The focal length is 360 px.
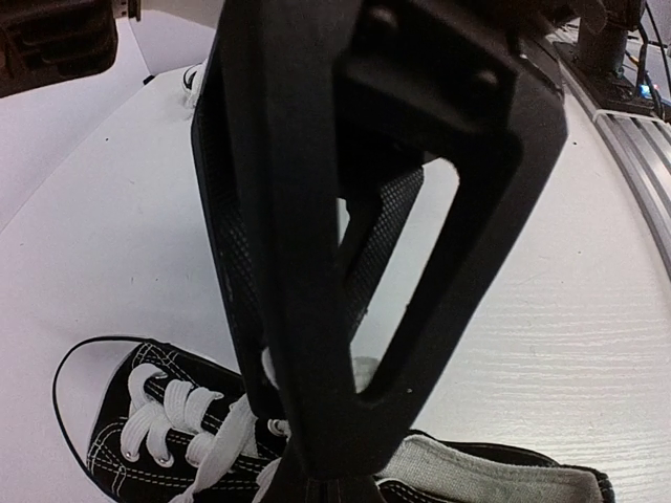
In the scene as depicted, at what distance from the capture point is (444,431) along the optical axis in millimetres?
140

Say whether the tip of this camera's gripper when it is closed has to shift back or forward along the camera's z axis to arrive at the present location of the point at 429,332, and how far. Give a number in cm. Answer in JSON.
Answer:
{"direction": "back", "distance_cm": 4.2}

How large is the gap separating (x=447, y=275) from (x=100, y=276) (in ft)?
0.927

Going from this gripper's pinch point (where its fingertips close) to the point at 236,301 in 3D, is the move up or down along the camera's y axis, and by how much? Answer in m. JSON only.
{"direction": "up", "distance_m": 0.039}

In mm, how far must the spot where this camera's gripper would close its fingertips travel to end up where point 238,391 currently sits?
55

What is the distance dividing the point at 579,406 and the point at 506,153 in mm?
152

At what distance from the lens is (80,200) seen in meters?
0.343

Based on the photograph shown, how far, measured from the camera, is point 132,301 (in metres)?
0.225

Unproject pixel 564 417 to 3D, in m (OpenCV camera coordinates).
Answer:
(0.111, 0.081, 0.128)

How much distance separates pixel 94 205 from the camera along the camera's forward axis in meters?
0.325

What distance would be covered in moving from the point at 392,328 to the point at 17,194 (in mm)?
579

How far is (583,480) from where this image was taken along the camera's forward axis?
6.3 cm

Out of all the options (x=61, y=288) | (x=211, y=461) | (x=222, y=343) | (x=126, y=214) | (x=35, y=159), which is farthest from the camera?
(x=35, y=159)

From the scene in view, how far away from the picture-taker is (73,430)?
126mm

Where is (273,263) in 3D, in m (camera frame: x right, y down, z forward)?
(-0.006, 0.002, 0.041)

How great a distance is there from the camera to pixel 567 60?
34.2 centimetres

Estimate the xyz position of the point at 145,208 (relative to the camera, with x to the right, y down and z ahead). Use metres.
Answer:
(-0.166, -0.034, 0.298)

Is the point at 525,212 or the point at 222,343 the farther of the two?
the point at 222,343

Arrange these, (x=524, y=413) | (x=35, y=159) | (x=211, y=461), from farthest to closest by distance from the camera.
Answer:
(x=35, y=159) → (x=524, y=413) → (x=211, y=461)

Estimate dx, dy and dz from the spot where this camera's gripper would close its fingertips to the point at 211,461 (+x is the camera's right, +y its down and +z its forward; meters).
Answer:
(-0.038, 0.020, 0.006)

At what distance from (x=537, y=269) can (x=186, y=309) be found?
21.6 cm

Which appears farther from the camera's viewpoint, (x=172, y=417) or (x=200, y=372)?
(x=200, y=372)

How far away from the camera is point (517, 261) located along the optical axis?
192 mm

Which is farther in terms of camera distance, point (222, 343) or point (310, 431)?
point (222, 343)

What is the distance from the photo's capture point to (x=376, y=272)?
3.95 inches

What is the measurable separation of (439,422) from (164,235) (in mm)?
237

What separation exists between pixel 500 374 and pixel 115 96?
2.503ft
